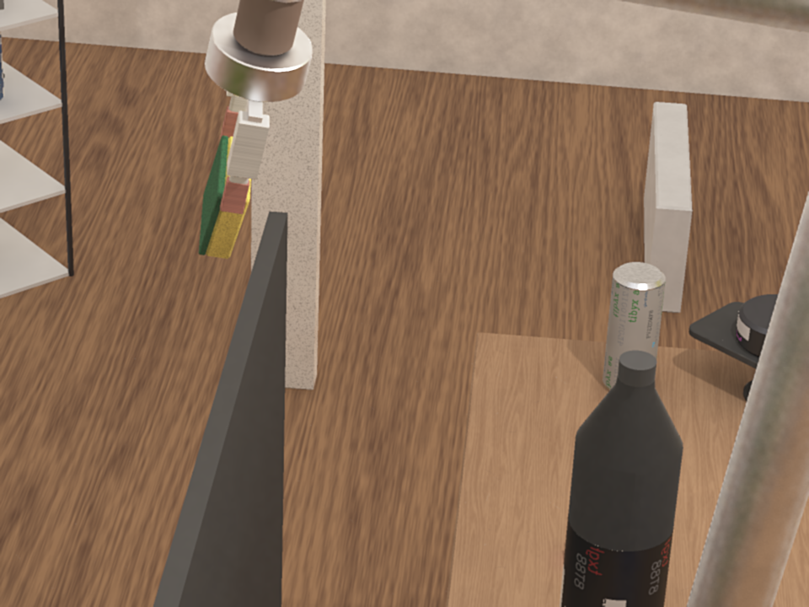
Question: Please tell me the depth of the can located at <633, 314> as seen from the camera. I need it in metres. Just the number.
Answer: 2.30

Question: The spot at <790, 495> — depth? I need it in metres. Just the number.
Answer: 1.59

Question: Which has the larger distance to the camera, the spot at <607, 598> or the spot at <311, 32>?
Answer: spot at <311, 32>

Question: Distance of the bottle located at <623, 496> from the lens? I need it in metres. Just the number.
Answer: 1.83

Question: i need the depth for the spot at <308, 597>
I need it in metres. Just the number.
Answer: 3.17

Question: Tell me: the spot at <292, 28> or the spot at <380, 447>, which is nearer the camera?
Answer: spot at <292, 28>

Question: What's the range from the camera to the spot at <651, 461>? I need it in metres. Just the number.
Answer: 1.82

